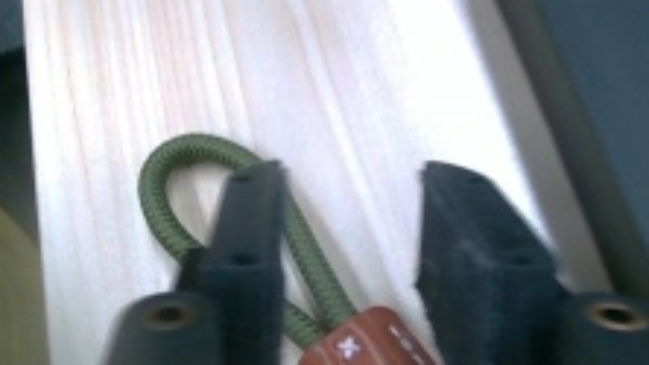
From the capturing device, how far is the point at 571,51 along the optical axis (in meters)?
0.160

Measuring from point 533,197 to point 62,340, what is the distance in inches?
4.65

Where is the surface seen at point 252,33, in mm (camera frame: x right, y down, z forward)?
(-20, -42, 178)

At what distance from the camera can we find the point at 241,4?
0.182 meters

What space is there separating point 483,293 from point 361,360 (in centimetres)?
6.2

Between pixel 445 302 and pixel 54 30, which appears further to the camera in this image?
pixel 54 30

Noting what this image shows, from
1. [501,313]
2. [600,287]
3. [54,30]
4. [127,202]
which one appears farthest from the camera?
[54,30]

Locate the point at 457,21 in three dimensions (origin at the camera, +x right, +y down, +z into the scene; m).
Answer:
(0.035, -0.043, 0.170)

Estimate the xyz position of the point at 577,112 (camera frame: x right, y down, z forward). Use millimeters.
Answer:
(58, -16, 148)

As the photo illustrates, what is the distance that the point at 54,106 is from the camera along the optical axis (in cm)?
17.9

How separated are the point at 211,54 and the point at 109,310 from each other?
0.245ft

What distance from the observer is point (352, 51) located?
0.562 feet

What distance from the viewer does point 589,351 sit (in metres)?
0.064

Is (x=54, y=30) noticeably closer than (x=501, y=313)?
No

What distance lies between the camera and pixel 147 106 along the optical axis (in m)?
0.174

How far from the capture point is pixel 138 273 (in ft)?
0.515

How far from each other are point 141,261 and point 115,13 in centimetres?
7.9

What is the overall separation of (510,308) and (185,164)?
0.110 m

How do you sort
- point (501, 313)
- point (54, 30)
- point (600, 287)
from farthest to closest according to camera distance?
point (54, 30)
point (600, 287)
point (501, 313)

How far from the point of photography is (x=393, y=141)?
0.160 m

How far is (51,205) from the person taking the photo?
0.167 metres

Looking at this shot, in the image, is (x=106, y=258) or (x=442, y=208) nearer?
(x=442, y=208)

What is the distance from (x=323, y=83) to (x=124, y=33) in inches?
2.48
